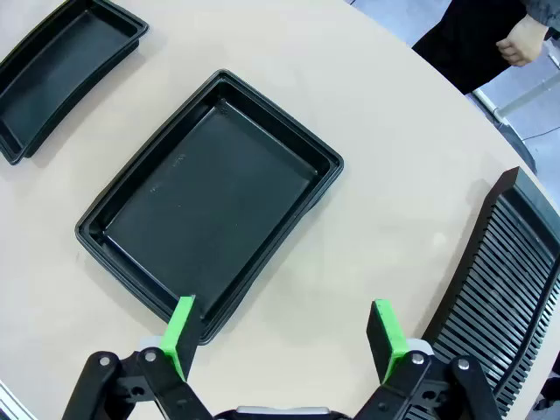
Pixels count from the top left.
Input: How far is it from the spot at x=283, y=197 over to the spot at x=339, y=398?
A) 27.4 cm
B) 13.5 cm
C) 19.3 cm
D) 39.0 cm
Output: C) 19.3 cm
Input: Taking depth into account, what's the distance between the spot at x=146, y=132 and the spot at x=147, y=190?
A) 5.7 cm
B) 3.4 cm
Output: A) 5.7 cm
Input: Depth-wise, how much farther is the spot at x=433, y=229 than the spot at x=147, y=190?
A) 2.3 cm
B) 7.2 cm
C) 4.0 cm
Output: C) 4.0 cm
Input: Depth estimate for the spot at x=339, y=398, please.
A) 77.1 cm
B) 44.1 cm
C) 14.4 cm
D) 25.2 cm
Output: D) 25.2 cm
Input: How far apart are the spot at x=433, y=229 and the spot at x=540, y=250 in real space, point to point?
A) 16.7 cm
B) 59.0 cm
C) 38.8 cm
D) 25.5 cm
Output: A) 16.7 cm
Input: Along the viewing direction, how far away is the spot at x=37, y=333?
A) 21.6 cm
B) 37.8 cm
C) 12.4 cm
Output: A) 21.6 cm
